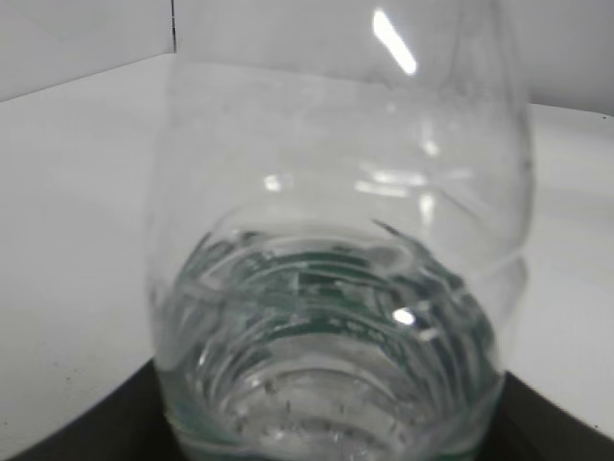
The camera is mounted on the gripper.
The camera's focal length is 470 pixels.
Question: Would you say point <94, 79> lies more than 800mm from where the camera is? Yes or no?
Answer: no

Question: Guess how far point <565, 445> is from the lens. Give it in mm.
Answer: roughly 68mm

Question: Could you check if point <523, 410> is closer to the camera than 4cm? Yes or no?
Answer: no

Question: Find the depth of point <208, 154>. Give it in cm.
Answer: roughly 37.6cm

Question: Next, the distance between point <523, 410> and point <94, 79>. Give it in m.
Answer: roughly 0.533m

